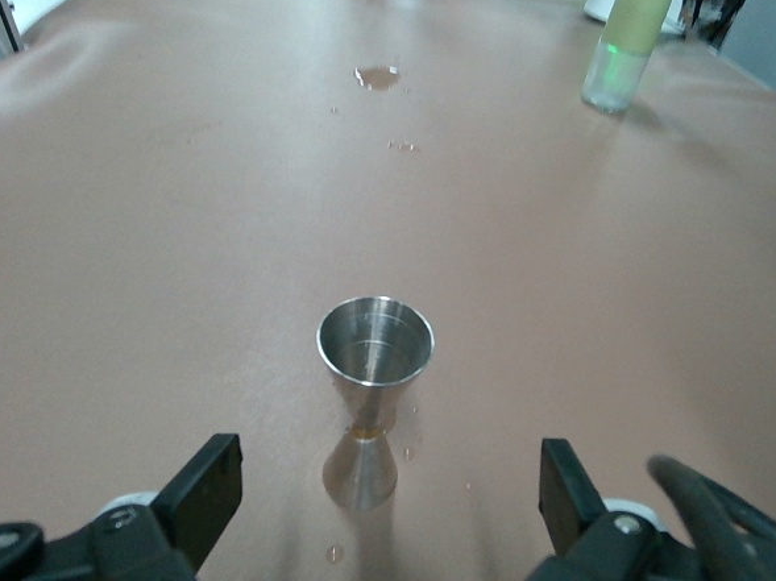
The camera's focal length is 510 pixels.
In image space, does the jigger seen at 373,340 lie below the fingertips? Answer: no
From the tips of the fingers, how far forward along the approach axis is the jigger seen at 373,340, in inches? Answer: 2.7
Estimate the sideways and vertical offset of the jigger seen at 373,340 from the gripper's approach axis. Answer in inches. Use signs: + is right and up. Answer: -0.5, 1.0
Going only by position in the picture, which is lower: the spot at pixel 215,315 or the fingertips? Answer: the fingertips
